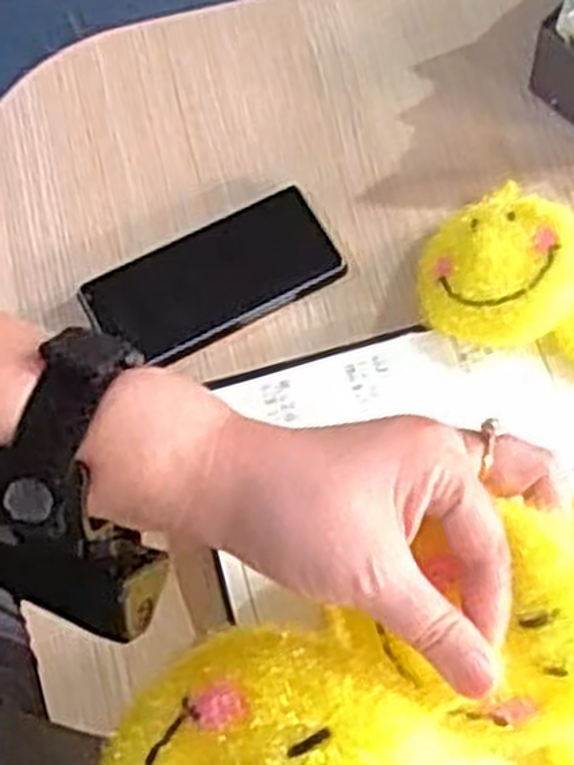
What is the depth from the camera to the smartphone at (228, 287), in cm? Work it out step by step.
Edge pixels: (104, 333), (322, 224)
Actual size parallel to the image plane ≈ 16.1 cm
Size in the image = sqrt((322 - 104)^2 + (333 - 224)^2) = 244 px
Focal length ≈ 1010 px
Distance = focal length * actual size / size in the image = 1010 * 16.1 / 244 = 66.6 cm
